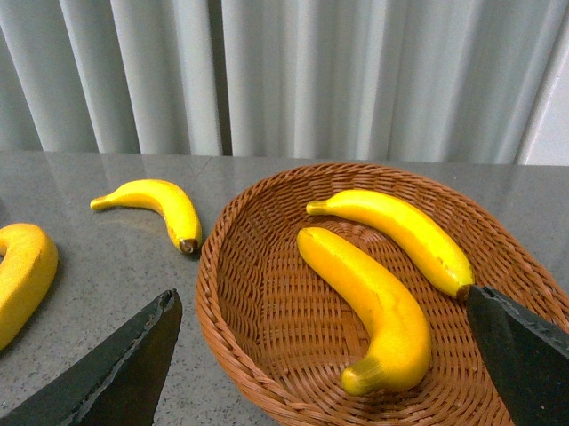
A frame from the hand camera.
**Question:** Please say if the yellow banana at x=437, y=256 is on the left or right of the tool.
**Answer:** Right

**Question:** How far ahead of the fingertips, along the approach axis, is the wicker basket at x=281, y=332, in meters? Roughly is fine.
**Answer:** 0.11 m

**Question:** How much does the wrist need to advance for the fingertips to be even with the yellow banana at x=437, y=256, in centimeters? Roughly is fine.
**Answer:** 17 cm

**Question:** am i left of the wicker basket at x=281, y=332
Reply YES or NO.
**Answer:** NO

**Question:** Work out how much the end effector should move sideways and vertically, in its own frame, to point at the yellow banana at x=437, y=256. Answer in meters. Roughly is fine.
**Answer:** Right 0.12 m; down 0.11 m

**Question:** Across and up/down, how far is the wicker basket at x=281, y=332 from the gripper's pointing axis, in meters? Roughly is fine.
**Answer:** Left 0.01 m; down 0.14 m

